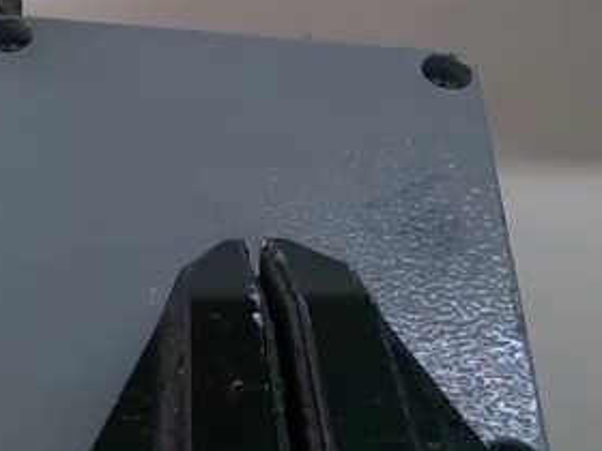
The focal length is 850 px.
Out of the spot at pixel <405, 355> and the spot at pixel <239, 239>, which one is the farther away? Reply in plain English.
I'd go with the spot at pixel <239, 239>.
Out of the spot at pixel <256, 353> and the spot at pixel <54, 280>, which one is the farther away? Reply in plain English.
I'd go with the spot at pixel <54, 280>.
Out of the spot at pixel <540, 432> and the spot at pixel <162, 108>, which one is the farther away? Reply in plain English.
I'd go with the spot at pixel <162, 108>.
